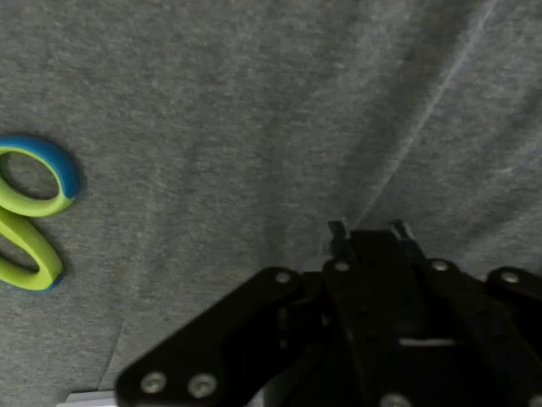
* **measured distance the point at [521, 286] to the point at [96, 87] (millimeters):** 186
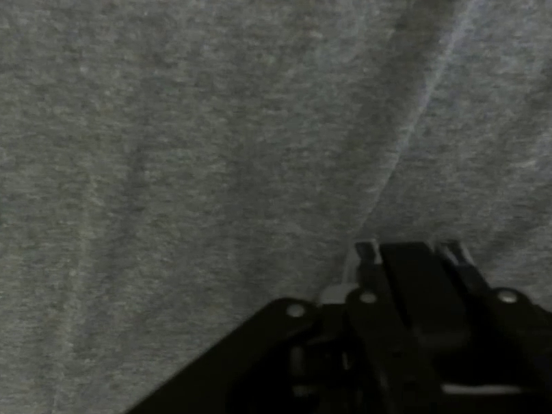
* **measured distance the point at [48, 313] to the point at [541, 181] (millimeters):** 209
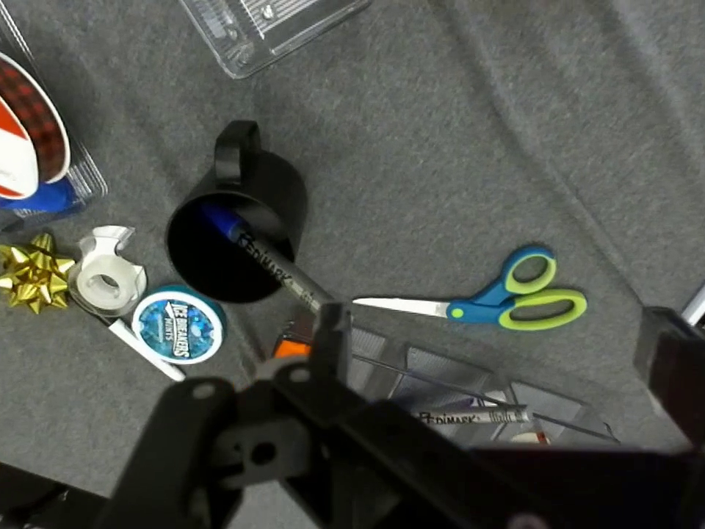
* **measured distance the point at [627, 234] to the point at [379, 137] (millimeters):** 223
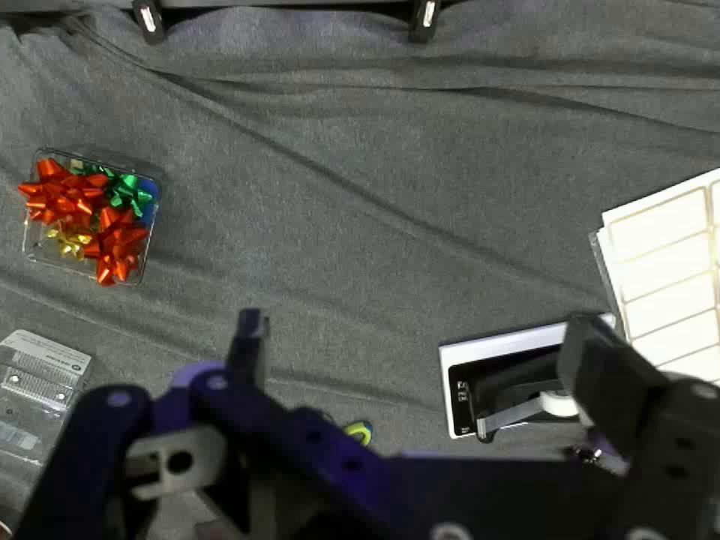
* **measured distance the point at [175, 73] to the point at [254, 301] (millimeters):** 234
